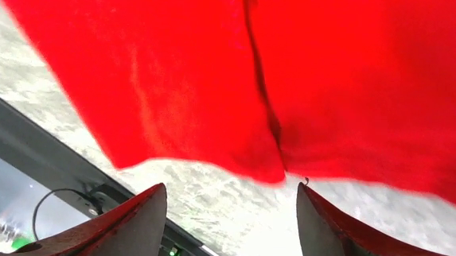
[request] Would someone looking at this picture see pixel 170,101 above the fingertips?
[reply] Yes.
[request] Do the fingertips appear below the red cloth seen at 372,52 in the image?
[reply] Yes.
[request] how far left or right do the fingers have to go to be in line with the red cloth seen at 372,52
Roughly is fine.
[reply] It's 0.05 m right.
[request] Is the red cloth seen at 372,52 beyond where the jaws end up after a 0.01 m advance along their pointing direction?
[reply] yes
